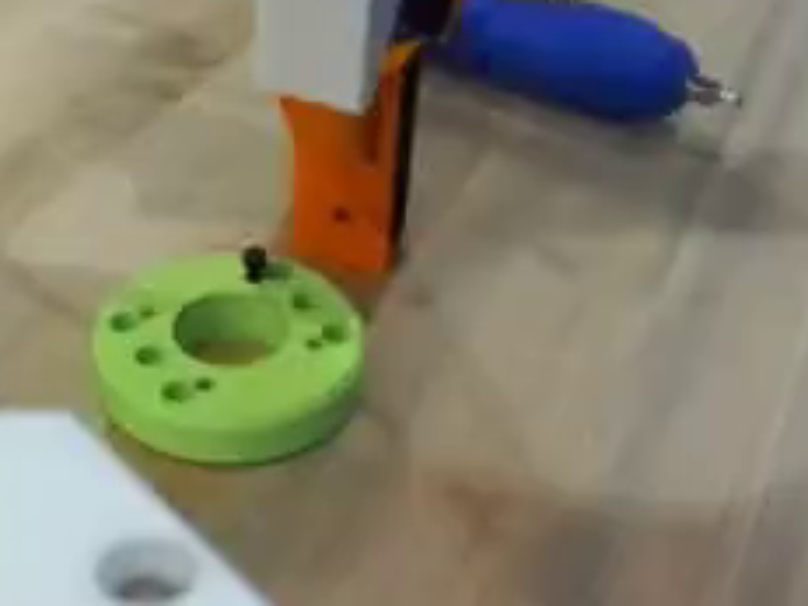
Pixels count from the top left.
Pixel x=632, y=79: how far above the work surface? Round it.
3 cm
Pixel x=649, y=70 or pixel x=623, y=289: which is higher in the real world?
pixel x=649, y=70
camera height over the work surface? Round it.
28 cm
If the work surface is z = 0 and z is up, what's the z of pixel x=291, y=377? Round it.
2 cm
